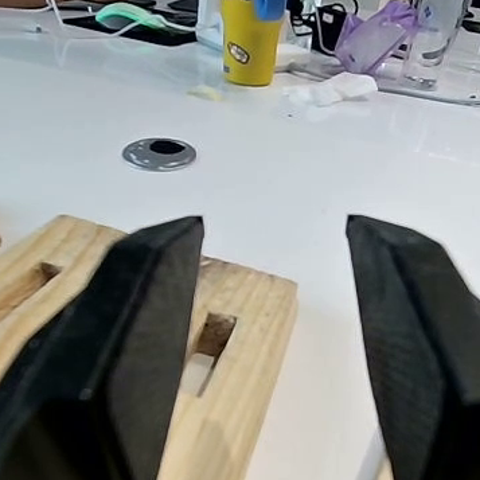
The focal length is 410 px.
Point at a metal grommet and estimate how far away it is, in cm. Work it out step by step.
Position in the image: (159, 155)
Edges: (123, 154), (195, 154)
Span in the image = 195 - 123 = 72 px
Actual span ≈ 5.8 cm
Distance from the camera = focal length * actual span / span in the image = 410 * 5.8 / 72 = 33.0 cm
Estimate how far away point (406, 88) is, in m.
0.588
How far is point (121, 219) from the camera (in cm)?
25.8
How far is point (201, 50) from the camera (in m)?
0.671
